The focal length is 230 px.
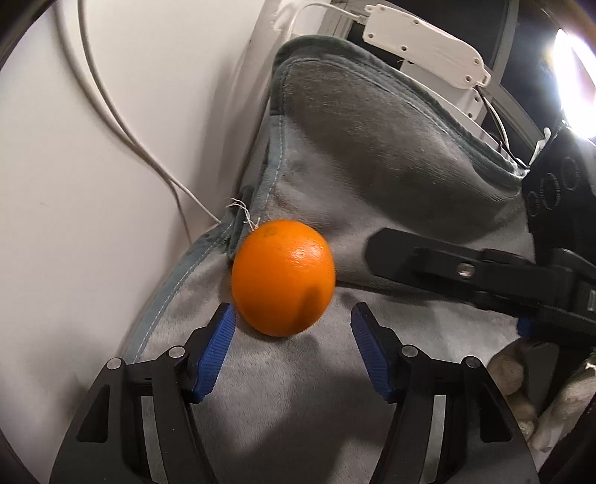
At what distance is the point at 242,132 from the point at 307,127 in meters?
0.065

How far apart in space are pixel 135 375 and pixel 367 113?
20.2 cm

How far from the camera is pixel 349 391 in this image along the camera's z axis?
0.427 feet

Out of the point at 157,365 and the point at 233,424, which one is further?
the point at 233,424

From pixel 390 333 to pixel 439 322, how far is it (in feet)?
0.558

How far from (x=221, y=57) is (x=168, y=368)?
0.173 meters

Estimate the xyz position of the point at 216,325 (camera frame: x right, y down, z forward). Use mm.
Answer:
(-34, 35, 93)

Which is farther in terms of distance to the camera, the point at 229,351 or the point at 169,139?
the point at 229,351

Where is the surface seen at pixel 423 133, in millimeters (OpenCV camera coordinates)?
(101, -88, 141)

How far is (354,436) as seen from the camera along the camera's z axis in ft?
0.345

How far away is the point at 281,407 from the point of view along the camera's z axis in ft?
0.368

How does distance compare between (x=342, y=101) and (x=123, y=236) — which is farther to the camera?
(x=342, y=101)

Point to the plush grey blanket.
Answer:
[369,392]

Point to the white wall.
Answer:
[92, 223]

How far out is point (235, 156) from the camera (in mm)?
205

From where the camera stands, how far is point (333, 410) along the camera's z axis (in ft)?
0.387

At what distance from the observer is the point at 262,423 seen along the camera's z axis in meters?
0.101

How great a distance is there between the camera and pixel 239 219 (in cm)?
17.4

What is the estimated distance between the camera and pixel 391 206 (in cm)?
18.5
